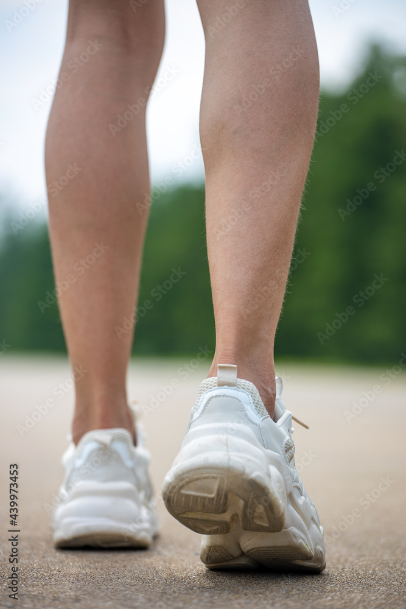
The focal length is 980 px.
Which is the more distant of pixel 131,36 and pixel 245,165? Answer in a sentence.
Answer: Of pixel 131,36 and pixel 245,165, the one sitting further away is pixel 131,36.
What's the z-distance of the white sneaker at 242,482 from the camera? Round it. Answer in a sentence.
Answer: The scene depth at the white sneaker at 242,482 is 88 cm.
is pixel 259,323 further away than 80 cm from cam
Answer: yes
What's the camera's distance to pixel 254,88? Round it. Answer in a sentence.
Answer: Relative to the camera, pixel 254,88 sits at a depth of 101 cm.
Pixel 259,323 is how far from the white sneaker at 242,482? Round it. Answer in a sentence.
Answer: The straight-line distance between the white sneaker at 242,482 and pixel 259,323 is 18 cm.
